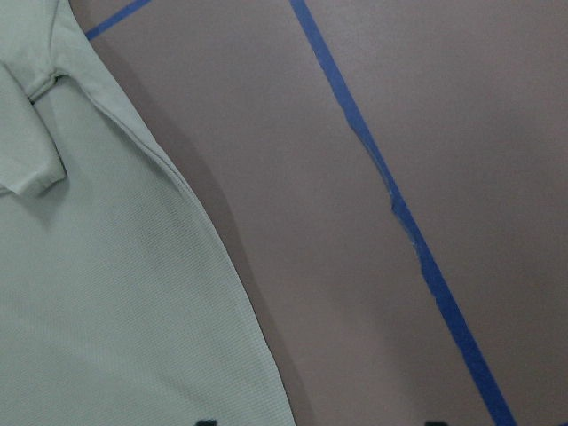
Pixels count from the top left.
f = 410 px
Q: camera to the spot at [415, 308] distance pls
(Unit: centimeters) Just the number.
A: 23.8
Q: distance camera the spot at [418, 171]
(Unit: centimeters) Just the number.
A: 25.3
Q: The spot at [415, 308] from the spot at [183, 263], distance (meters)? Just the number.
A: 0.156
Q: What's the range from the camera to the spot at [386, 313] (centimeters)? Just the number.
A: 24.2
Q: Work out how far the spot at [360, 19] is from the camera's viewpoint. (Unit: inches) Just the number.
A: 11.2
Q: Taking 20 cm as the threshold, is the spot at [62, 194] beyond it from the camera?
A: yes
